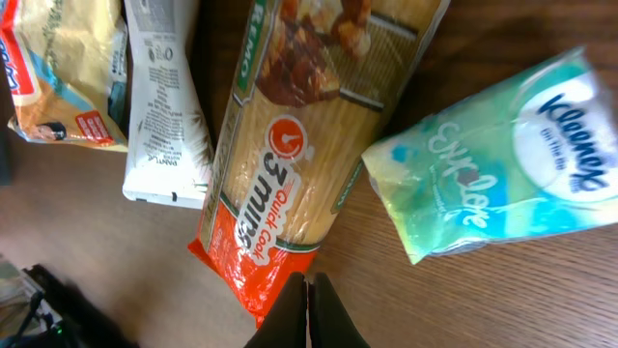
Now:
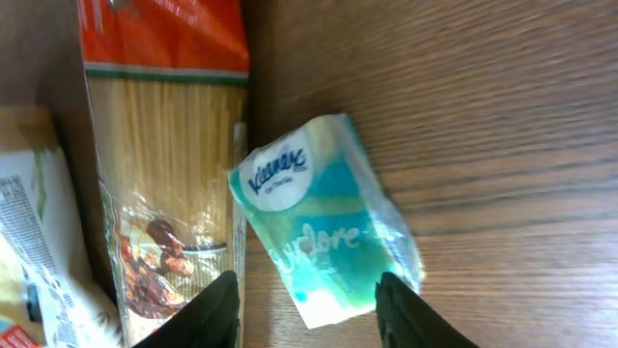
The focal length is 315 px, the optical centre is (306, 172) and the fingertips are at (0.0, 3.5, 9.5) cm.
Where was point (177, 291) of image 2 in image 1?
[335, 72]
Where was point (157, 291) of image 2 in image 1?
[309, 68]
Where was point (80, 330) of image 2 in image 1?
[176, 119]
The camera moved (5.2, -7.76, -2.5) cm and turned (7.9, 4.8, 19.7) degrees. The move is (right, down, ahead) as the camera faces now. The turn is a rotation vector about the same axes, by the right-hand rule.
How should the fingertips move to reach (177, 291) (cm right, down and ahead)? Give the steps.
Same point in image 1: (335, 72)
Lens distortion: small
Without the rotation = (335, 72) rotated by (-7.9, -4.8, -19.7) degrees = (282, 118)
Parallax in y = 118 - 291 = -173 px
Pixels from centre = 118 - 172 = -54 px
Depth = (focal length * move down - pixels from centre * move ahead) / parallax = (315 * (-7.76) - (-54) * (-2.5)) / (-173) = (-2444.4 - 135) / (-173) = -2579.4 / (-173) = 14.9 cm
Right of the camera = (x - centre x) * depth / focal length = (177 - 306) * 14.9 / 315 = -6.1 cm
Down from the camera = (y - centre y) * depth / focal length = (291 - 172) * 14.9 / 315 = 5.6 cm
From the fingertips = (right, down, depth) - fingertips = (-6.1, 5.6, 14.9) - (0.0, 3.5, 9.5) = (-6.1, 2.1, 5.4) cm
Between the fingers? no
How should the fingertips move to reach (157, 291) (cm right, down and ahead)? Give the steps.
Same point in image 1: (309, 68)
Lens distortion: small
Without the rotation = (309, 68) rotated by (-7.9, -4.8, -19.7) degrees = (256, 122)
Parallax in y = 122 - 291 = -169 px
Pixels from centre = 122 - 172 = -50 px
Depth = (focal length * move down - pixels from centre * move ahead) / parallax = (315 * (-7.76) - (-50) * (-2.5)) / (-169) = (-2444.4 - 125) / (-169) = -2569.4 / (-169) = 15.2 cm
Right of the camera = (x - centre x) * depth / focal length = (157 - 306) * 15.2 / 315 = -7.2 cm
Down from the camera = (y - centre y) * depth / focal length = (291 - 172) * 15.2 / 315 = 5.7 cm
From the fingertips = (right, down, depth) - fingertips = (-7.2, 5.7, 15.2) - (0.0, 3.5, 9.5) = (-7.2, 2.2, 5.7) cm
Between the fingers? no
